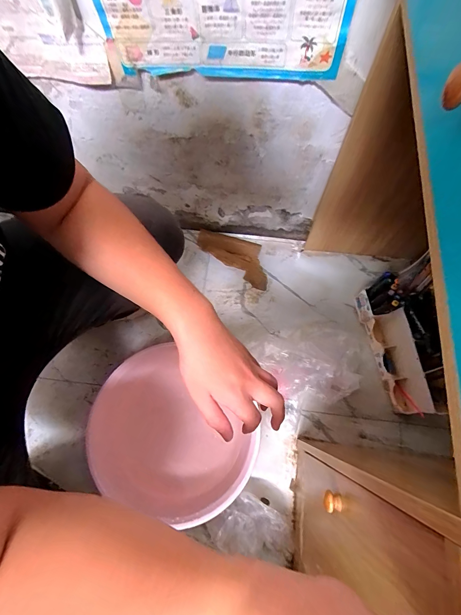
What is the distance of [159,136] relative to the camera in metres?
0.618

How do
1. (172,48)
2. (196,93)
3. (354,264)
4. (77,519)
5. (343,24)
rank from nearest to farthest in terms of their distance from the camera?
(77,519) → (343,24) → (172,48) → (196,93) → (354,264)

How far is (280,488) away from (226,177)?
29.40 inches

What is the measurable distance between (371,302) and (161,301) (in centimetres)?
57.3

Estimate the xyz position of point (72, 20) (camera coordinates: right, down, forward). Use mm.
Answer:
(-227, -411, 423)

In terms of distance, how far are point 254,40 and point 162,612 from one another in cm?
64.5

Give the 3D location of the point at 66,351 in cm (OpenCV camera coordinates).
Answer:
(-45.4, 12.2, 81.8)

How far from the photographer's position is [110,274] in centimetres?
36.1

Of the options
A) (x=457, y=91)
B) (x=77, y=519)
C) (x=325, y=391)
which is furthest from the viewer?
(x=325, y=391)

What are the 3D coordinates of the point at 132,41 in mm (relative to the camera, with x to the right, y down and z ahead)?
(-151, -408, 453)

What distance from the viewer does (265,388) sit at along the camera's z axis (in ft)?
1.212

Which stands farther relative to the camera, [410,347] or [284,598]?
[410,347]

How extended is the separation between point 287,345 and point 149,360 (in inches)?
13.16

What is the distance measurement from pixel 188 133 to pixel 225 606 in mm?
691

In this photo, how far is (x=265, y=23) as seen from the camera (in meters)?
0.420

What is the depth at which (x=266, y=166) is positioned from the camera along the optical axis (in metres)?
0.660

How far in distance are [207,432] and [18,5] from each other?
829 mm

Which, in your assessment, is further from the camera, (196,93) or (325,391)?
(325,391)

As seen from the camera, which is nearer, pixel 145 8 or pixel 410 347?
pixel 145 8

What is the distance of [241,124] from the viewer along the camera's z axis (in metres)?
0.570

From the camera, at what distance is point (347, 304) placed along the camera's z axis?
821mm

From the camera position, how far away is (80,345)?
829 millimetres

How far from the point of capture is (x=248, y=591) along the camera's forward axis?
178mm
